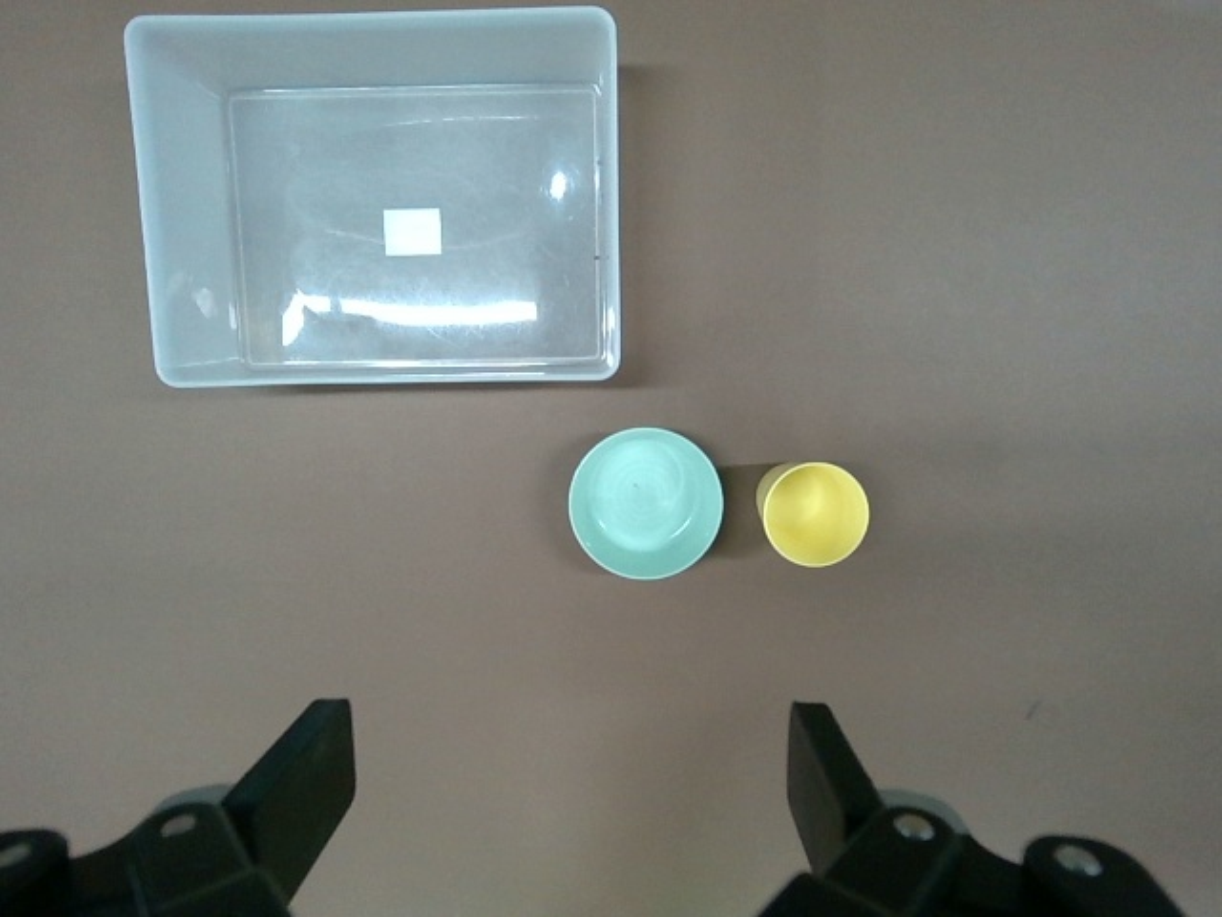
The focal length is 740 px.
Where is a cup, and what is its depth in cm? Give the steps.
Location: (812, 505)
Opposite edges: (812, 463), (812, 566)
Span in the image = 566 - 463 = 103 px
Physical span ~ 7.8 cm
Distance = focal length * physical span / span in the image = 740 * 7.8 / 103 = 56.0 cm
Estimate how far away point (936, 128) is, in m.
0.579
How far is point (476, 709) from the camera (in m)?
0.643
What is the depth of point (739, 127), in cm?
57.9
